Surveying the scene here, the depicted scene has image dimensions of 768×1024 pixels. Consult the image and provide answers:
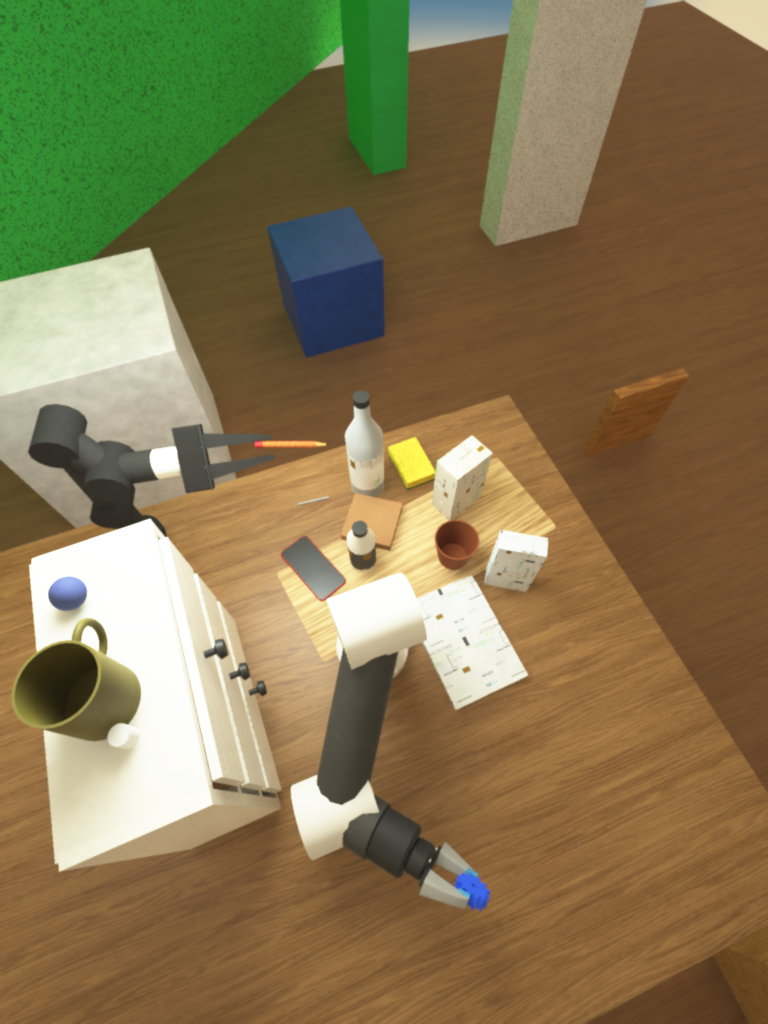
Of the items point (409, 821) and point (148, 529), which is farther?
point (409, 821)

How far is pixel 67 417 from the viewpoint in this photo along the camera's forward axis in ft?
2.762

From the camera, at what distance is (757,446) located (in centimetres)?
234.7

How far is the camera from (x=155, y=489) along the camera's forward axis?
2.120m

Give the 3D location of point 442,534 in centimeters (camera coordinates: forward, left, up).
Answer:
(111.3, -12.2, -4.7)

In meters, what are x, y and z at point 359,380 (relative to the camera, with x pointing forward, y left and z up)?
(2.569, 0.118, 0.631)

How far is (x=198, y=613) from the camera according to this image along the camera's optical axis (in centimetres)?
76.8

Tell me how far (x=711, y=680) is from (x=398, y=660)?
143.8 cm

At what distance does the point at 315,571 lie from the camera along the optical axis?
3.681ft

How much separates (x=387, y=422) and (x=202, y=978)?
199.7 centimetres

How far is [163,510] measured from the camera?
121.0cm

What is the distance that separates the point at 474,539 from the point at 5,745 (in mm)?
953

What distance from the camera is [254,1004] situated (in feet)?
2.595

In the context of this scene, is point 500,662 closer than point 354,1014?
No

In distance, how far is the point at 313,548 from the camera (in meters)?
1.148

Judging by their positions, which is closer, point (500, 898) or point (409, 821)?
point (409, 821)

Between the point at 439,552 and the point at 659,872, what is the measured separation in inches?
25.03

